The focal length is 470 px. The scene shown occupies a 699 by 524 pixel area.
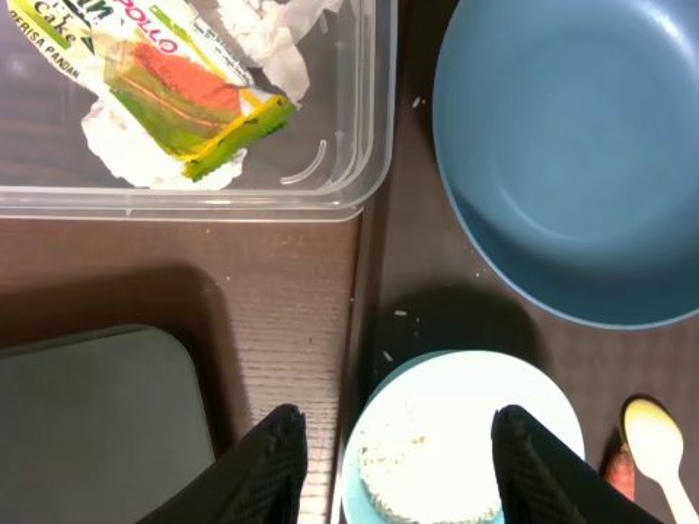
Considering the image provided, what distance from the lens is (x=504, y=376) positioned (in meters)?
0.230

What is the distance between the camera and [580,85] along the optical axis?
0.836 ft

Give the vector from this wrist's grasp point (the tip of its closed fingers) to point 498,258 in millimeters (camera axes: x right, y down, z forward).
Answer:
(66, -36, 135)

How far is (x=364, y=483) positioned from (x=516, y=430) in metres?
0.184

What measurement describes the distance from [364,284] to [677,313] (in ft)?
0.522

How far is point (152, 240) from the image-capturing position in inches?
9.77

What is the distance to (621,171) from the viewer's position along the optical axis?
10.24 inches

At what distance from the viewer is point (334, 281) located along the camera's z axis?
25.5cm

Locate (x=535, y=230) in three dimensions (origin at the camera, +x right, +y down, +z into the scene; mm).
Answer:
(105, -18, 259)

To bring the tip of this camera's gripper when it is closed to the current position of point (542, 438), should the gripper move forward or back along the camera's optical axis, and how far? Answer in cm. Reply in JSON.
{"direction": "back", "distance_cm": 2.0}

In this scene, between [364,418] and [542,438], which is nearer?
[542,438]

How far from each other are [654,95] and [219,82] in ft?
0.783

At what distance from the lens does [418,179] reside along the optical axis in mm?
253

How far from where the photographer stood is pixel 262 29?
208 millimetres

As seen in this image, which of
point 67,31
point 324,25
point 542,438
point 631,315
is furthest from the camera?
point 324,25

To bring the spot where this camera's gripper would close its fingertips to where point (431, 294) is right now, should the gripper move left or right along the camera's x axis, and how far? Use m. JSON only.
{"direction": "right", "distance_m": 0.037}

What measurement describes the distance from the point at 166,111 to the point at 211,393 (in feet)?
0.467

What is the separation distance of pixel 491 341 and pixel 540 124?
12.5cm

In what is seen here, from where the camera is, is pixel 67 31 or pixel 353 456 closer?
pixel 67 31

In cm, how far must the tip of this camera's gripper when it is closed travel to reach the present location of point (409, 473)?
17.3

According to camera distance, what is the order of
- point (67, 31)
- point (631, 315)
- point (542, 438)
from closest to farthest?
point (542, 438), point (67, 31), point (631, 315)

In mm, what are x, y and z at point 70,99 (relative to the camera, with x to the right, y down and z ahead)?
(-132, -78, 239)

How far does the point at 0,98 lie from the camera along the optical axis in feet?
0.779

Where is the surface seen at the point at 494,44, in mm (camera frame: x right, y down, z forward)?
(76, -115, 242)

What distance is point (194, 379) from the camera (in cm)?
24.9

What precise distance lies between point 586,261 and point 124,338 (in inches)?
9.85

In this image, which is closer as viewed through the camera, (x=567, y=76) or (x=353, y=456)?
(x=353, y=456)
